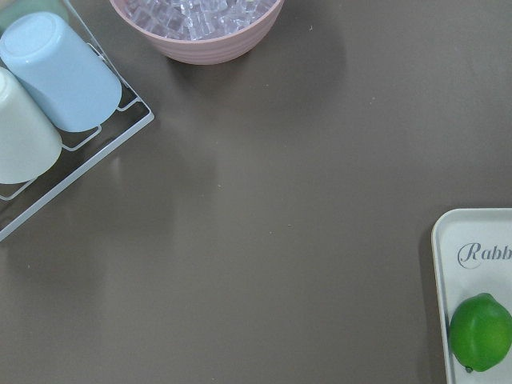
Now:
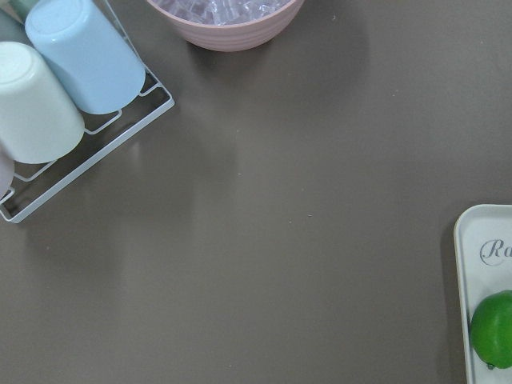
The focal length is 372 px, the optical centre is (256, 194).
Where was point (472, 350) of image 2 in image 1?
[451, 353]
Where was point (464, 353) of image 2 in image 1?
[443, 356]
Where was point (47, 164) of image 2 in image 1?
[26, 183]
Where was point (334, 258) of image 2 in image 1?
[315, 266]
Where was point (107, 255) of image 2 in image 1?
[90, 271]
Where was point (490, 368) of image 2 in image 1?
[469, 371]
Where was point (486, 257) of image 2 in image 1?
[463, 260]
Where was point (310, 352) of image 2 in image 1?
[293, 361]
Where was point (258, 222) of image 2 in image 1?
[240, 233]
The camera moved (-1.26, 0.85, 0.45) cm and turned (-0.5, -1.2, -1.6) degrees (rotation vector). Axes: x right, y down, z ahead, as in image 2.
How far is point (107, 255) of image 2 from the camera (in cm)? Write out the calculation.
In image 1: (90, 271)
Lens distortion: small
Without the rotation = (90, 271) rotated by (0.5, 1.2, 1.6) degrees = (98, 262)
Disparity in x = 98 - 107 = -9 px, too small to triangulate
Depth: about 40.0 cm
